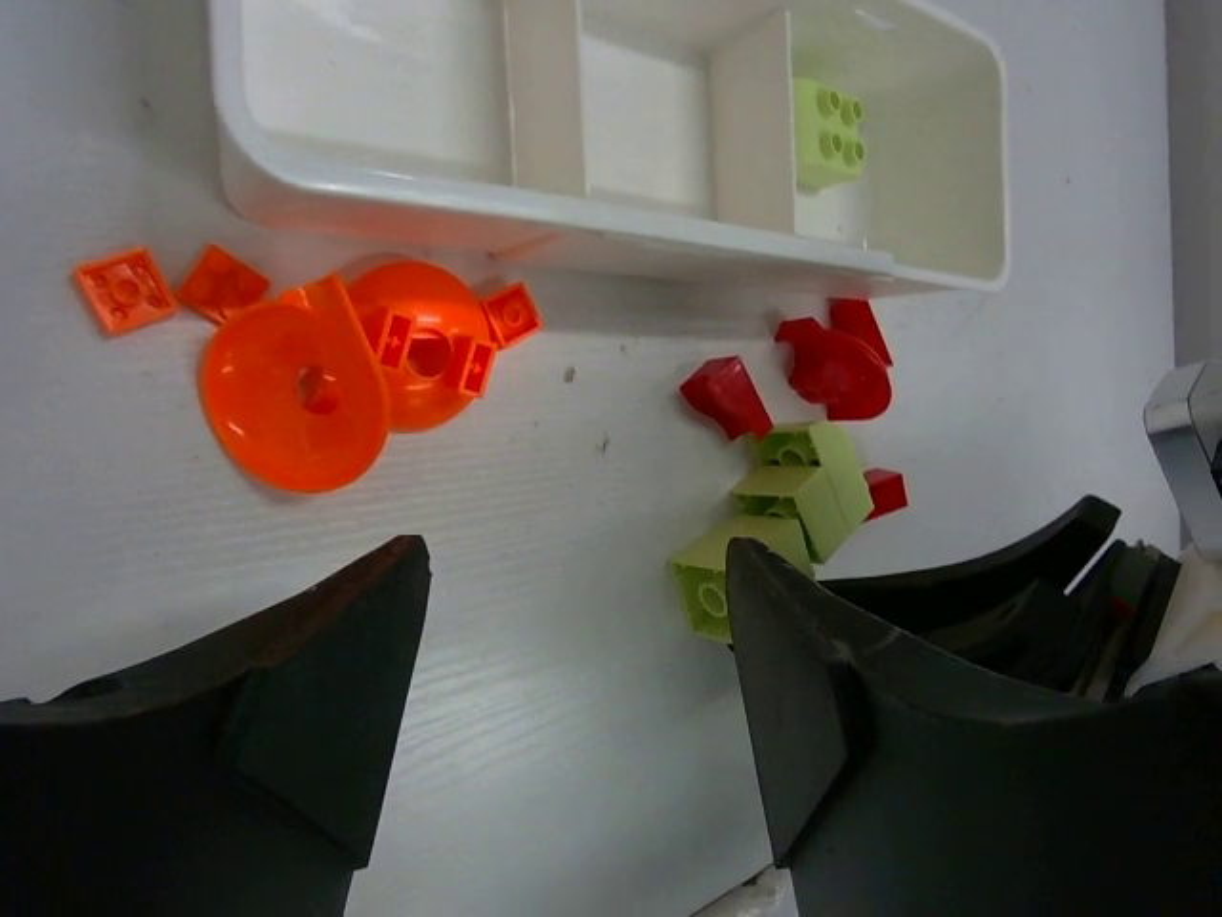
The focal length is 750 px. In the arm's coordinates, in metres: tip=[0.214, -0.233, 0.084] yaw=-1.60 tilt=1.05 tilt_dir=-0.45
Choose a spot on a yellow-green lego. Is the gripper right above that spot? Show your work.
Yellow-green lego: pixel (829, 115)
Spot straight below the gripper: (427, 532)
Error right in the image ~ 0.151 m
Error up in the image ~ 0.154 m
Image right, in the arm's axes = (cos(yaw), sin(yaw)) = (cos(-1.60), sin(-1.60)) = (-0.029, -1.000)
Image up, in the arm's axes = (-sin(yaw), cos(yaw)) = (1.000, -0.029)
Move = error right * image right + error up * image up = 0.151 * (-0.029, -1.000) + 0.154 * (1.000, -0.029) = (0.150, -0.155) m
Goal = tip + move = (0.214, -0.233) + (0.150, -0.155) = (0.364, -0.388) m
Length of the move = sqrt(0.150**2 + (-0.155)**2) = 0.216 m
Lined up (within 0.02 m)? 0.216 >= 0.02, so no
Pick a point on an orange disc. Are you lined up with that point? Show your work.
Orange disc: pixel (291, 381)
Spot straight below the gripper: (427, 532)
Error right in the image ~ -0.039 m
Error up in the image ~ 0.040 m
Image right, in the arm's axes = (cos(yaw), sin(yaw)) = (cos(-1.60), sin(-1.60)) = (-0.029, -1.000)
Image up, in the arm's axes = (-sin(yaw), cos(yaw)) = (1.000, -0.029)
Move = error right * image right + error up * image up = -0.039 * (-0.029, -1.000) + 0.040 * (1.000, -0.029) = (0.041, 0.038) m
Goal = tip + move = (0.214, -0.233) + (0.041, 0.038) = (0.255, -0.195) m
Length of the move = sqrt(0.041**2 + 0.038**2) = 0.056 m
Lined up (within 0.02 m)? 0.056 >= 0.02, so no
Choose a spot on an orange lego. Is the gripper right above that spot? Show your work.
Orange lego: pixel (125, 287)
Spot straight below the gripper: (427, 532)
Error right in the image ~ -0.075 m
Error up in the image ~ 0.060 m
Image right, in the arm's axes = (cos(yaw), sin(yaw)) = (cos(-1.60), sin(-1.60)) = (-0.029, -1.000)
Image up, in the arm's axes = (-sin(yaw), cos(yaw)) = (1.000, -0.029)
Move = error right * image right + error up * image up = -0.075 * (-0.029, -1.000) + 0.060 * (1.000, -0.029) = (0.062, 0.073) m
Goal = tip + move = (0.214, -0.233) + (0.062, 0.073) = (0.276, -0.160) m
Length of the move = sqrt(0.062**2 + 0.073**2) = 0.096 m
Lined up (within 0.02 m)? 0.096 >= 0.02, so no
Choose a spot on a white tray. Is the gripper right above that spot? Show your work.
White tray: pixel (493, 138)
Spot straight below the gripper: (427, 532)
Error right in the image ~ 0.018 m
Error up in the image ~ 0.118 m
Image right, in the arm's axes = (cos(yaw), sin(yaw)) = (cos(-1.60), sin(-1.60)) = (-0.029, -1.000)
Image up, in the arm's axes = (-sin(yaw), cos(yaw)) = (1.000, -0.029)
Move = error right * image right + error up * image up = 0.018 * (-0.029, -1.000) + 0.118 * (1.000, -0.029) = (0.117, -0.021) m
Goal = tip + move = (0.214, -0.233) + (0.117, -0.021) = (0.331, -0.254) m
Length of the move = sqrt(0.117**2 + (-0.021)**2) = 0.119 m
Lined up (within 0.02 m)? 0.119 >= 0.02, so no
